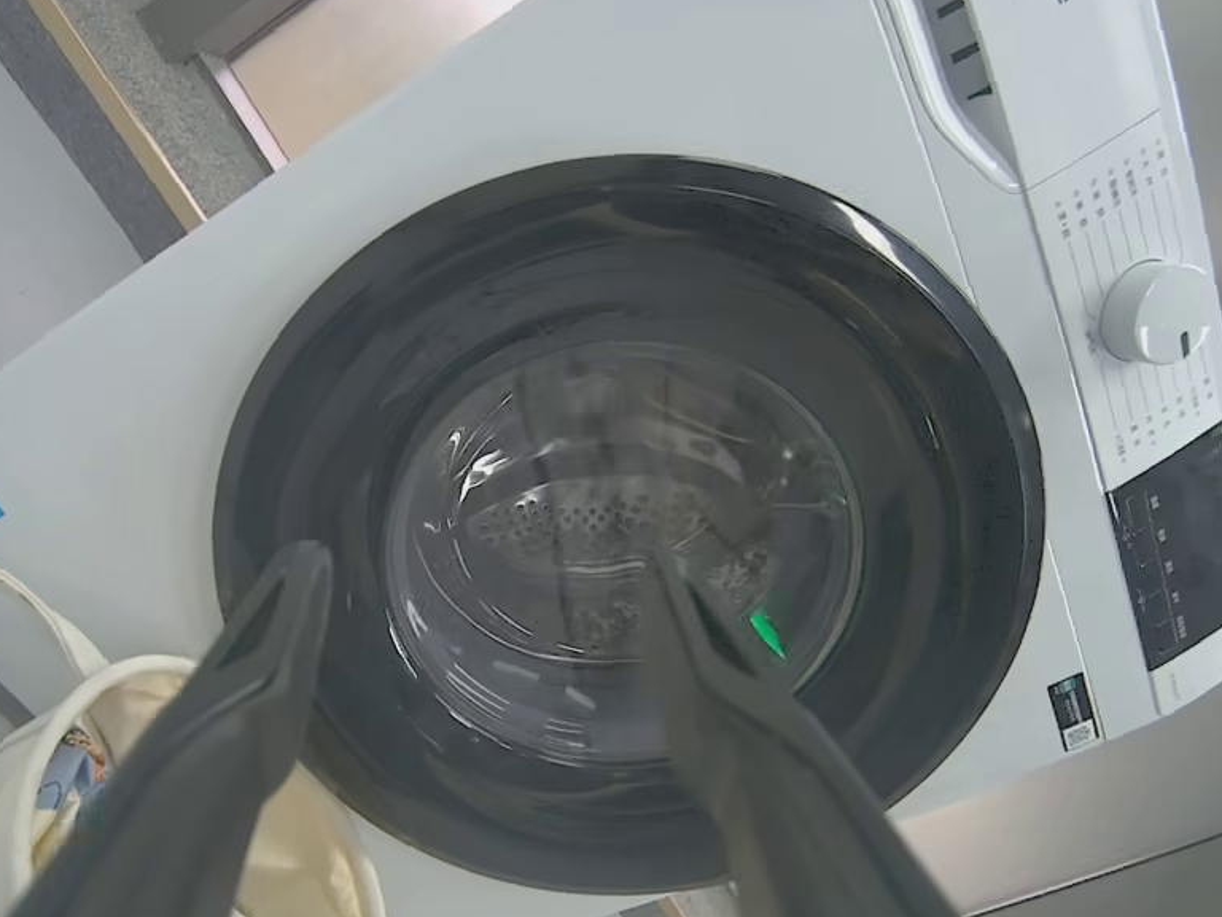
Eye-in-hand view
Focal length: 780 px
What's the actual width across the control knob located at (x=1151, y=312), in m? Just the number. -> 0.057
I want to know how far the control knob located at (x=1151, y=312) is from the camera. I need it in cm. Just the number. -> 39.5
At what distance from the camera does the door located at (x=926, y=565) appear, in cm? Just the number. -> 45.1
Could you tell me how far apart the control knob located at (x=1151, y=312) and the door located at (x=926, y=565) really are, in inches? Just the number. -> 6.9
